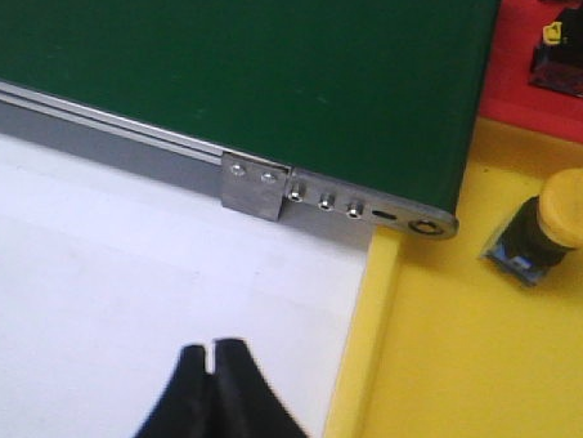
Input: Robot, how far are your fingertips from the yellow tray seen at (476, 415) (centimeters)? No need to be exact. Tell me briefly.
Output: It's 25 centimeters.
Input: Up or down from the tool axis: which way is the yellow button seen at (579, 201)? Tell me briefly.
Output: The gripper should go down.
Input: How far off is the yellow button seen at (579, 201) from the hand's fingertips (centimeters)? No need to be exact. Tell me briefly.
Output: Around 23 centimeters to the yellow button seen at (579, 201).
